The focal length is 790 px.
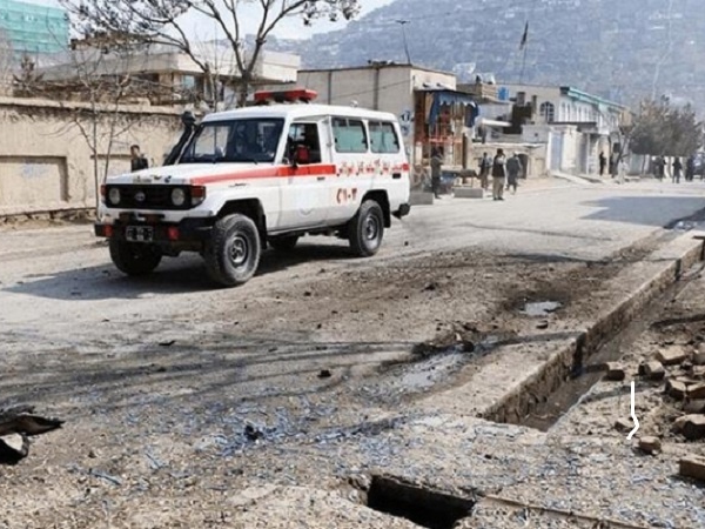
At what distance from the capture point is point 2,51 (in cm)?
4926

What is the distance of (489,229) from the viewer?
15851mm

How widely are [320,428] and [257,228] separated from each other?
18.0 ft

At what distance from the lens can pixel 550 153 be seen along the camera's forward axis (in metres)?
52.9

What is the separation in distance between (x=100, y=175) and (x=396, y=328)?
13.1 m

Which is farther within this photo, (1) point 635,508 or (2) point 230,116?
(2) point 230,116

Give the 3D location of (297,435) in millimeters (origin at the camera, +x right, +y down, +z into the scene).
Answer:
(-308, 963, 4472)

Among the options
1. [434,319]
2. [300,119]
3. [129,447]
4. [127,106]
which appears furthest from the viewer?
[127,106]

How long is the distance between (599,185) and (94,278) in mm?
36050

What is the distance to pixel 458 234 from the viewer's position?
15022 mm

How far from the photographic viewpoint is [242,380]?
219 inches

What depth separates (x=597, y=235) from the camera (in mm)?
14889

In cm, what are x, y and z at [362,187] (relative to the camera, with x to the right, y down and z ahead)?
(15, -112, 1158)

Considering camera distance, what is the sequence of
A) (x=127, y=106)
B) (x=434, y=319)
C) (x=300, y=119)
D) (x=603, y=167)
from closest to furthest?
(x=434, y=319) → (x=300, y=119) → (x=127, y=106) → (x=603, y=167)

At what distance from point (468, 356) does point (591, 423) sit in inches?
59.2

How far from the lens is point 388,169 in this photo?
12.2 meters

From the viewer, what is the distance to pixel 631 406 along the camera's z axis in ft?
17.3

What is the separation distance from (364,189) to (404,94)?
23705 millimetres

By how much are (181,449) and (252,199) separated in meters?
5.54

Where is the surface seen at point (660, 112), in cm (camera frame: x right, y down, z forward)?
(2890, -1425, 7406)

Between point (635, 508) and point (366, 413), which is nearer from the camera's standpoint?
point (635, 508)

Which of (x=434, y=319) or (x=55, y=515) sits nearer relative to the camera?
(x=55, y=515)

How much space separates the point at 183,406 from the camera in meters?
4.97
